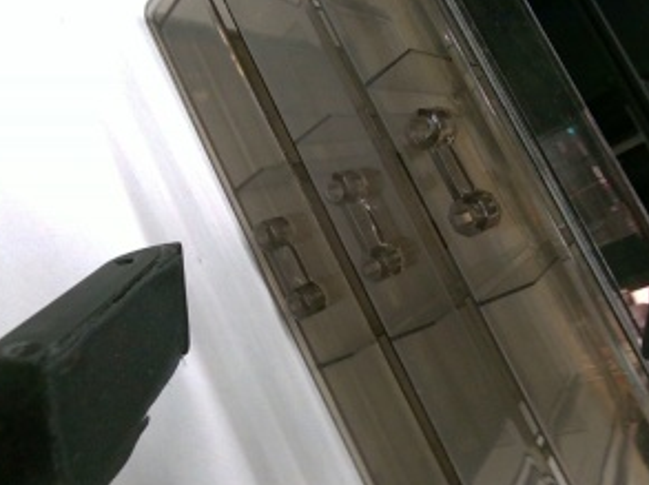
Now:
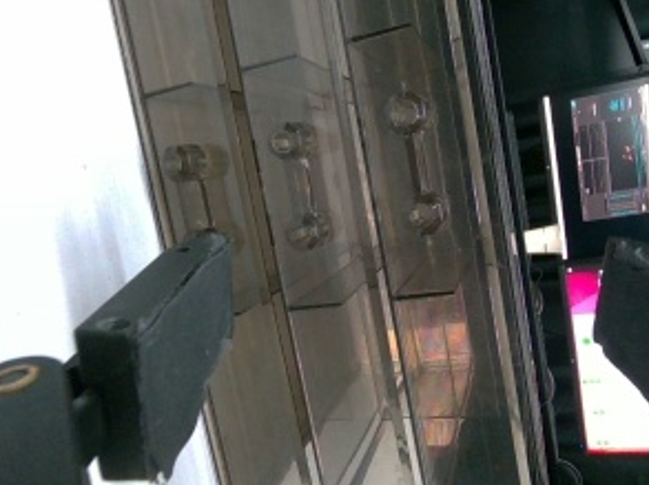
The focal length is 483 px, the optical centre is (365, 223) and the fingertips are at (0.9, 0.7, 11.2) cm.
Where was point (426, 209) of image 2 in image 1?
[472, 210]
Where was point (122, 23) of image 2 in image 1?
[207, 140]
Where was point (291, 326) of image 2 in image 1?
[399, 356]
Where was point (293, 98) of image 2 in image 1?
[341, 152]
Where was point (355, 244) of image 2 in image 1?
[433, 263]
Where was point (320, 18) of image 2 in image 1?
[340, 75]
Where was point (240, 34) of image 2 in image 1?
[285, 114]
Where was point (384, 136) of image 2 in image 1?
[420, 156]
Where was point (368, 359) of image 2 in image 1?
[491, 374]
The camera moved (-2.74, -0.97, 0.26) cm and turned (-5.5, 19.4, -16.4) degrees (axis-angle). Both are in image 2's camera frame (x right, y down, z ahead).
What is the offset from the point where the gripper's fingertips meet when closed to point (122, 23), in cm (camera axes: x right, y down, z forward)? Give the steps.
Same point in image 1: (207, 140)
Lens distortion: small
Without the rotation = (207, 140) rotated by (5.5, -19.4, 16.4) degrees = (36, -7)
Shift in x = 36 − 122 = -86 px
Pixels from centre = 36 − 365 = -329 px
Depth = (focal length × move right − pixels from centre × move ahead) ÷ shift = (483 × (-2.74) − (-329) × 0.26) ÷ (-86) = (-1323.42 − (-85.54)) ÷ (-86) = -1237.88 ÷ (-86) = 14.4 cm
Right of the camera = (x − centre x) × depth ÷ focal length = (122 − 365) × 14.4 ÷ 483 = -7.2 cm
Down from the camera = (y − centre y) × depth ÷ focal length = (23 − 223) × 14.4 ÷ 483 = -6.0 cm
Offset = (right, down, depth) − fingertips = (-7.2, -6.0, 14.4) − (0.9, 0.7, 11.2) = (-8.1, -6.7, 3.2) cm
Is that point where the fingertips would close? no
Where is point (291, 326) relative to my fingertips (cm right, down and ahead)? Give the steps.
Same point in image 1: (399, 356)
Lens distortion: small
Without the rotation = (399, 356) rotated by (5.5, -19.4, 16.4) degrees = (201, 293)
Shift in x = 201 − 291 = -90 px
Pixels from centre = 201 − 365 = -164 px
Depth = (focal length × move right − pixels from centre × move ahead) ÷ shift = (483 × (-2.74) − (-164) × 0.26) ÷ (-90) = (-1323.42 − (-42.64)) ÷ (-90) = -1280.78 ÷ (-90) = 14.2 cm
Right of the camera = (x − centre x) × depth ÷ focal length = (291 − 365) × 14.2 ÷ 483 = -2.2 cm
Down from the camera = (y − centre y) × depth ÷ focal length = (326 − 223) × 14.2 ÷ 483 = 3.0 cm
Offset = (right, down, depth) − fingertips = (-2.2, 3.0, 14.2) − (0.9, 0.7, 11.2) = (-3.1, 2.3, 3.0) cm
Is that point where the fingertips would close? no
